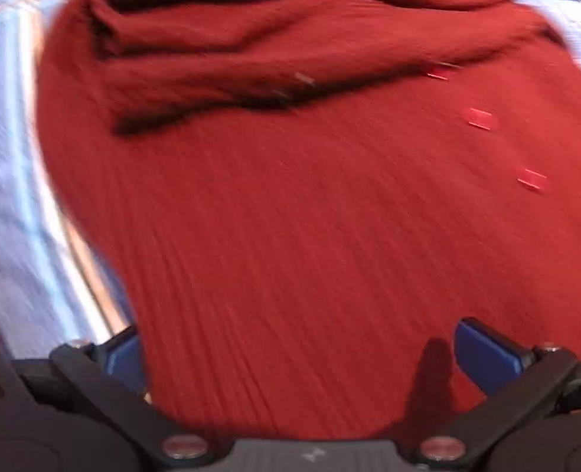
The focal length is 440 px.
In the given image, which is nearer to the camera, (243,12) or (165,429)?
(165,429)

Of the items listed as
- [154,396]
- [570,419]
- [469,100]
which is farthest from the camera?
[469,100]

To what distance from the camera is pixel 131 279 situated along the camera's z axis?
0.15 meters

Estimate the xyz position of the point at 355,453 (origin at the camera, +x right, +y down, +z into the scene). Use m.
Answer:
(0.010, 0.034, 0.061)

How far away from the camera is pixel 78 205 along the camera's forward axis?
156 millimetres

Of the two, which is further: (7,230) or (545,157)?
(545,157)

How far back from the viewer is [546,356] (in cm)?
8.7

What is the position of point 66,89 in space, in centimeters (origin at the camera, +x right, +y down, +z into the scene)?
(-11.1, -7.0, 18.5)

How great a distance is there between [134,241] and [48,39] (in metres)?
0.13

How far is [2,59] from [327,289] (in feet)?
0.73

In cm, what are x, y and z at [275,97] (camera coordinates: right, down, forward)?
(-0.8, -6.8, 20.8)

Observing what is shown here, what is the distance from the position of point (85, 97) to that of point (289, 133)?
0.10 m

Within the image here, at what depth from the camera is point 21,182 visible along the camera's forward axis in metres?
0.16

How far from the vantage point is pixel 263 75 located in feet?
0.64

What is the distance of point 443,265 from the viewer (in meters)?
0.18

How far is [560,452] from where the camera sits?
0.05 metres

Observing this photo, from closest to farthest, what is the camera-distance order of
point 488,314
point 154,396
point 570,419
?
point 570,419 < point 154,396 < point 488,314

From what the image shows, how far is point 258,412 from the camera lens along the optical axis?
0.13 meters

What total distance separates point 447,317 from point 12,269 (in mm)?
171

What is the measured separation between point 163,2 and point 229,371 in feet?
0.61

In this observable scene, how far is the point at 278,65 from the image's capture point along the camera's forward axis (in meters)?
0.20

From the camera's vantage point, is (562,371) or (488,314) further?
(488,314)
